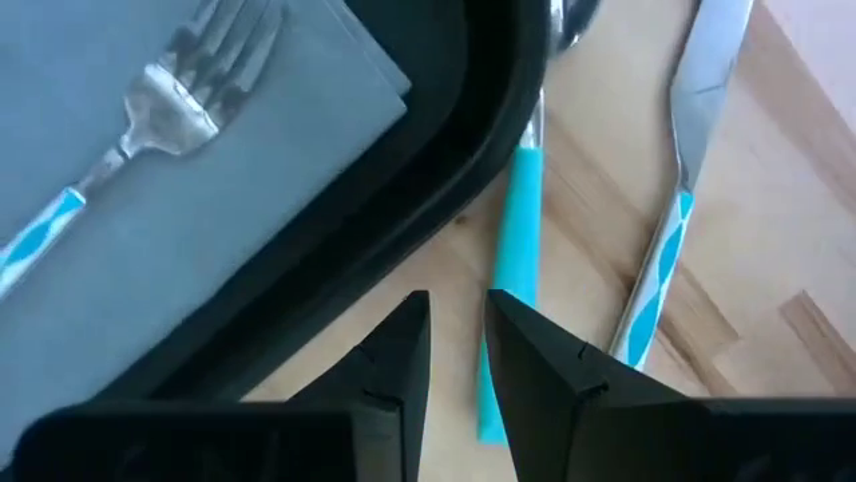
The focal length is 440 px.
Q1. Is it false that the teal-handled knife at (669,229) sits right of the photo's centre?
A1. No

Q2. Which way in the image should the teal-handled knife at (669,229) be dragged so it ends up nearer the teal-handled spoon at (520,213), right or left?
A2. Left

